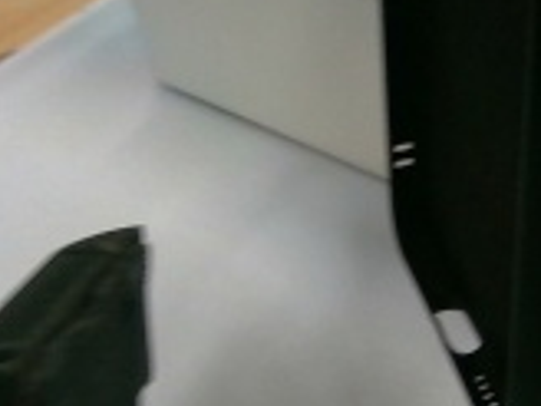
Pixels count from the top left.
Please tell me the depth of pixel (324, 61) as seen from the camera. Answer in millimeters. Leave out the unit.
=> 291
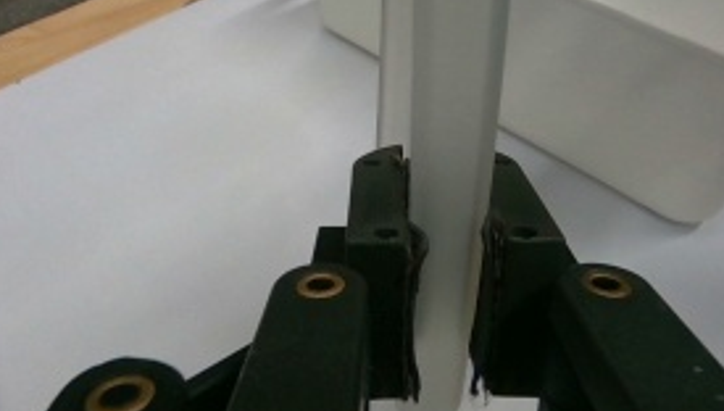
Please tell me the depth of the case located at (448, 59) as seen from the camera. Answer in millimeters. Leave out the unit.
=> 69
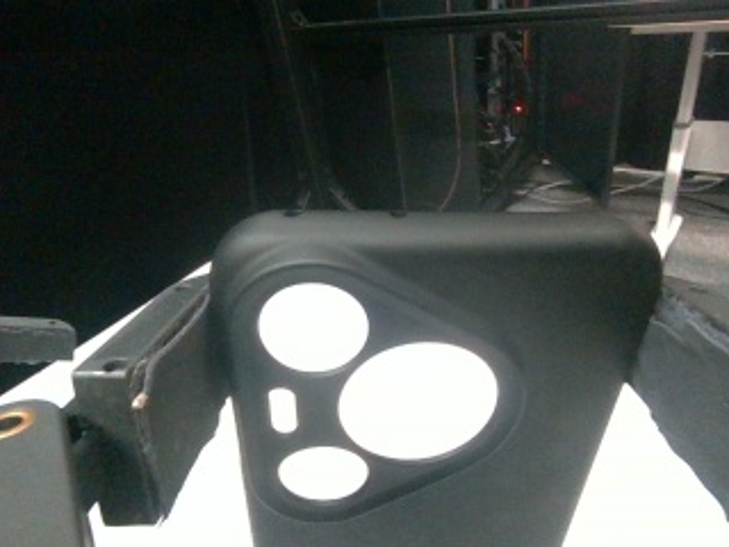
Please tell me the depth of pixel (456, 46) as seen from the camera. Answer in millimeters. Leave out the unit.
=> 1330
